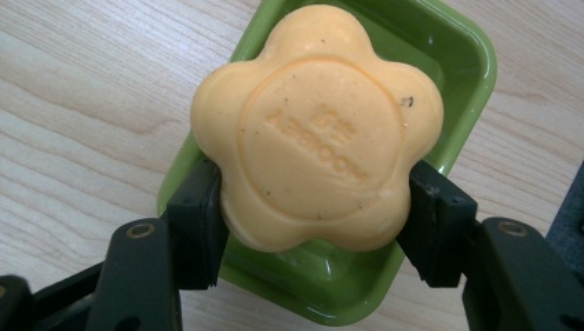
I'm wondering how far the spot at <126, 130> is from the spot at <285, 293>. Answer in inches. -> 4.0 inches
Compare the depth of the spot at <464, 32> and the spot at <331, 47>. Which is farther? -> The spot at <464, 32>
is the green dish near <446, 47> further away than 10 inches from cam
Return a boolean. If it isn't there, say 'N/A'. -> False
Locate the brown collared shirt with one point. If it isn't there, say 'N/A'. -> N/A
